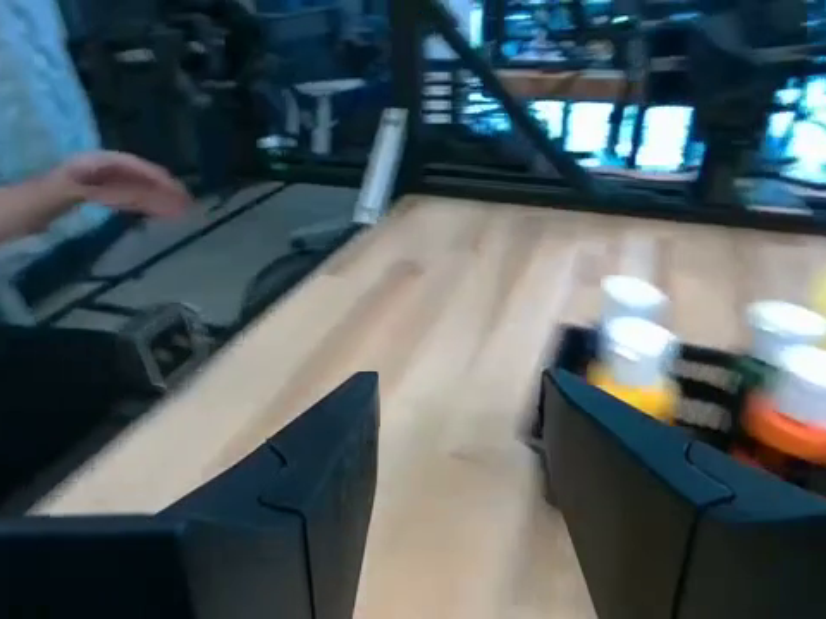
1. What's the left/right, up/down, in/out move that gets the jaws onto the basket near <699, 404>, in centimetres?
Right 15.3 centimeters, down 11.2 centimeters and forward 18.9 centimeters
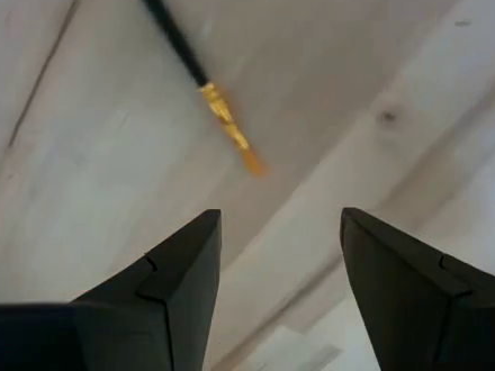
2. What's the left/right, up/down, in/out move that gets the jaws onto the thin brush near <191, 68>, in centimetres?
Left 3.0 centimeters, up 4.4 centimeters and forward 2.2 centimeters
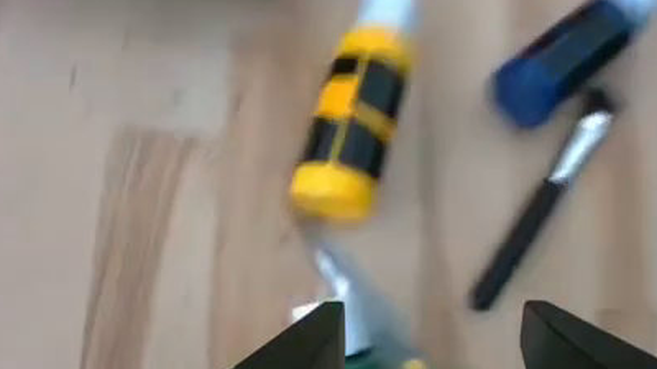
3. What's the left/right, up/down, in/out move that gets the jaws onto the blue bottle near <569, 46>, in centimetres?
Right 7.2 centimeters, up 5.1 centimeters and forward 16.2 centimeters
